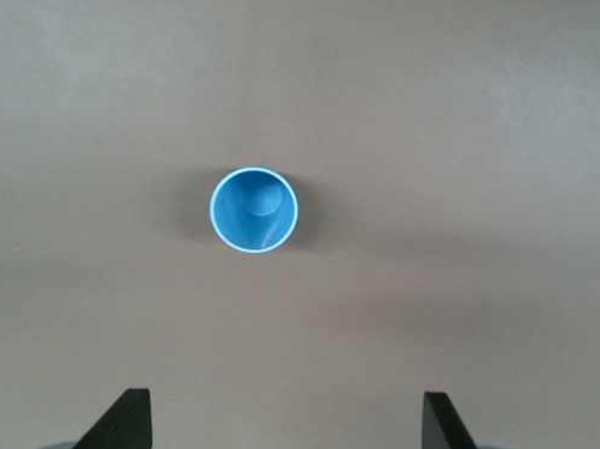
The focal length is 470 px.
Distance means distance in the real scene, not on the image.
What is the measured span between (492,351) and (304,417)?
0.822ft

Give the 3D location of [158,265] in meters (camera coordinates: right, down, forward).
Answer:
(-0.160, 0.047, 0.535)

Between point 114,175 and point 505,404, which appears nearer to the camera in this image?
point 114,175

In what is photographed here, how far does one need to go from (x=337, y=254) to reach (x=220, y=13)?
285mm

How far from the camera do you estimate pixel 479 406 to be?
0.582 metres

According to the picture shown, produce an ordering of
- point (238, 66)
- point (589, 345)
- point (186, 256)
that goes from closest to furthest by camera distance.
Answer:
point (238, 66) → point (186, 256) → point (589, 345)

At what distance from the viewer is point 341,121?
505 mm

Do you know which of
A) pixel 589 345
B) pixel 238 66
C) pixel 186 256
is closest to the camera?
pixel 238 66

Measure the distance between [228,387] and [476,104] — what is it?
0.441 meters

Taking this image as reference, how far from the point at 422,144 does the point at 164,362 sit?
1.296ft

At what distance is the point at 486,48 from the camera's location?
0.492 metres

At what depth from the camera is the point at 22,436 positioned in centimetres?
57.6

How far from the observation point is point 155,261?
0.534 metres

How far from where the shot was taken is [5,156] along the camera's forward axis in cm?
50.5

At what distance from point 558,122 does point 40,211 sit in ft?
1.921

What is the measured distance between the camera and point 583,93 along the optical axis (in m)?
0.503

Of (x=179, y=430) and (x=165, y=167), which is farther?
(x=179, y=430)

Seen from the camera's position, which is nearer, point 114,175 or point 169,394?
point 114,175

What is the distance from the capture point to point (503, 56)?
494 mm

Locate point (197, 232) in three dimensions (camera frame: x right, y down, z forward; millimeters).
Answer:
(-115, 10, 528)

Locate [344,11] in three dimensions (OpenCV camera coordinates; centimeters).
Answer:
(4.6, -22.1, 48.2)

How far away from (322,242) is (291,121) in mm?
140

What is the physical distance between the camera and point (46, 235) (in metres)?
0.524
